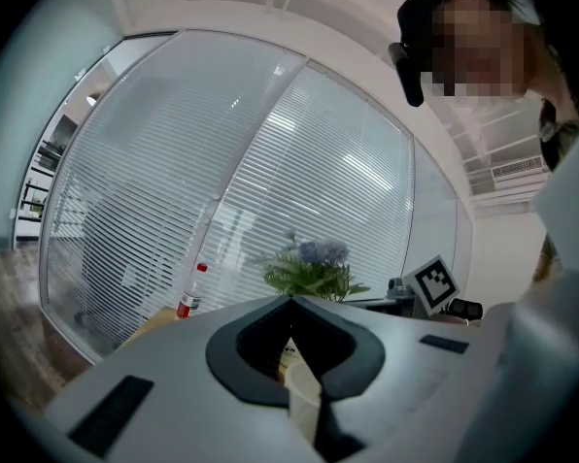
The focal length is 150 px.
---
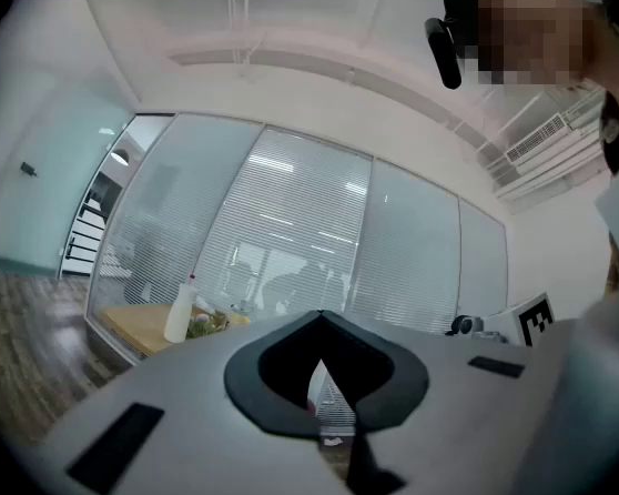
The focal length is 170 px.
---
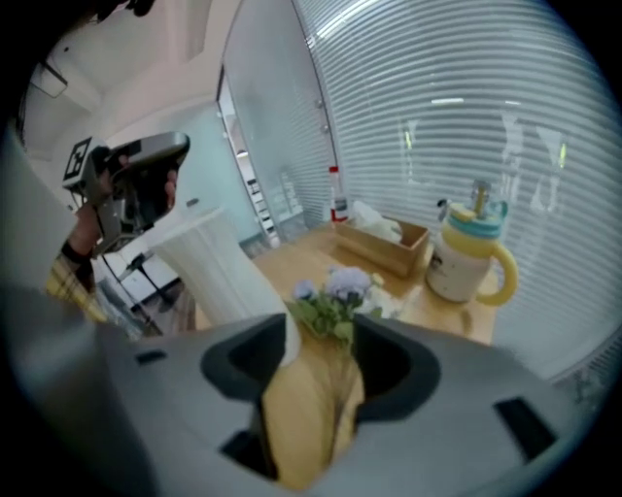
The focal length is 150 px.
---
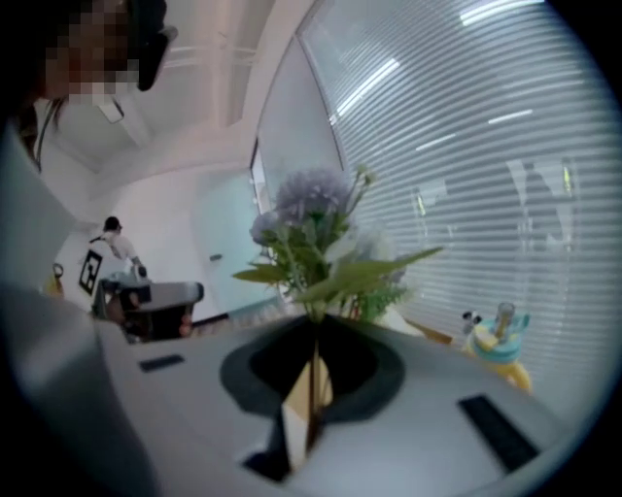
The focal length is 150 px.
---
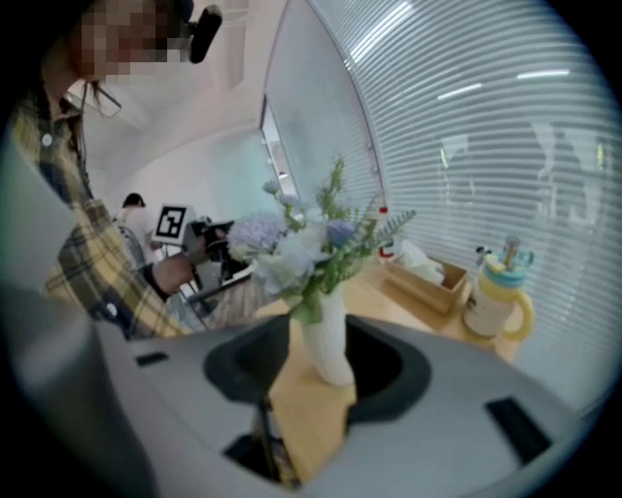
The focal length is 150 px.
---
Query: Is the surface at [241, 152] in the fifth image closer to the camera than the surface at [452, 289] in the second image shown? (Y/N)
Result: N
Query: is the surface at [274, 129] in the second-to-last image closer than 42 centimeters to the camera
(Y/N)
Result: N
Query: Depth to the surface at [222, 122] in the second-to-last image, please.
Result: 190.2 centimeters
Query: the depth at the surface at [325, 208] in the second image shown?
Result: 122.3 centimeters
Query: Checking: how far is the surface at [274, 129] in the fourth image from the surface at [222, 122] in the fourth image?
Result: 205.2 centimeters
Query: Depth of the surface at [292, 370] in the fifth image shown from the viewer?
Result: 27.5 centimeters
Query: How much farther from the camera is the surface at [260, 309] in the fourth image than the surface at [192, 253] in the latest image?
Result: 203.9 centimeters
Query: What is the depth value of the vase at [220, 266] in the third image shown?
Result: 11.3 centimeters
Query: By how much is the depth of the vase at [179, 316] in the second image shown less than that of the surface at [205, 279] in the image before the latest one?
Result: 128.5 centimeters
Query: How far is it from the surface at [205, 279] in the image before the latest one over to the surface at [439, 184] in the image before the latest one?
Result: 256.4 centimeters
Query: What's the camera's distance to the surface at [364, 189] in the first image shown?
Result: 71.3 centimeters
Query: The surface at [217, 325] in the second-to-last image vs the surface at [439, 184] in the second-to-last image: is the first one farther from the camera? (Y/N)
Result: Y
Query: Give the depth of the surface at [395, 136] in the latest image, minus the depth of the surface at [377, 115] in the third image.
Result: 8.1 centimeters
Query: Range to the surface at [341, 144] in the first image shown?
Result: 69.0 centimeters
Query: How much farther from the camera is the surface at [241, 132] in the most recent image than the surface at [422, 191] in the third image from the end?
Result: 148.7 centimeters
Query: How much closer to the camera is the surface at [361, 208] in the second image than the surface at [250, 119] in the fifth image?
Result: 54.5 centimeters
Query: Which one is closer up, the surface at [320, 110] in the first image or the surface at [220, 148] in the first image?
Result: The surface at [220, 148] in the first image
